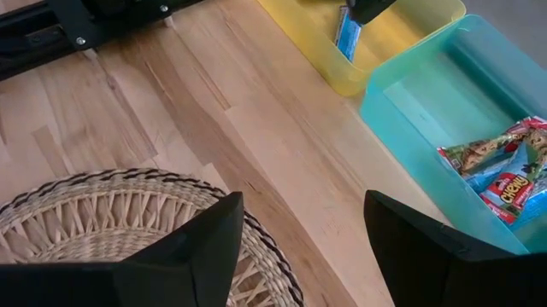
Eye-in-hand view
(1) how about point <219, 205>, is it farther than 200 mm from the camera
(Y/N)
Solution: N
(2) I'd like the distance from the camera to point <273, 232>.
Solution: The depth is 292 mm.
(3) Between point <126, 93> and point <273, 232>, how far is it?
Solution: The distance is about 241 mm.
